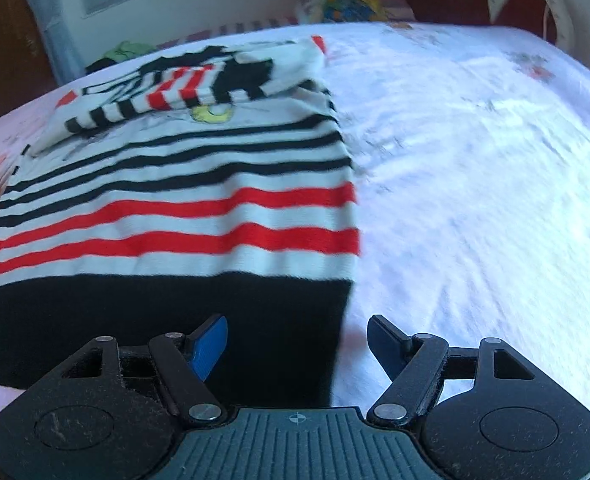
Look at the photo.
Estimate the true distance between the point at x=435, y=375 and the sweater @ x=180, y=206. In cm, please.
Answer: 21.8 centimeters
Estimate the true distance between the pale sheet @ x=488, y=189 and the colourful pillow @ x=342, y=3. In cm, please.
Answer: 133.4 centimeters
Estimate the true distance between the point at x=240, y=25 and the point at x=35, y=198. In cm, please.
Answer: 178.2 centimeters
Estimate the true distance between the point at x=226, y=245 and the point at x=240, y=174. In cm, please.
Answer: 6.7 centimeters
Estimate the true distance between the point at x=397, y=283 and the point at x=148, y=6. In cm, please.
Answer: 212.9 centimeters
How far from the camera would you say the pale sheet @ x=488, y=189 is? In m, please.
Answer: 0.218 meters
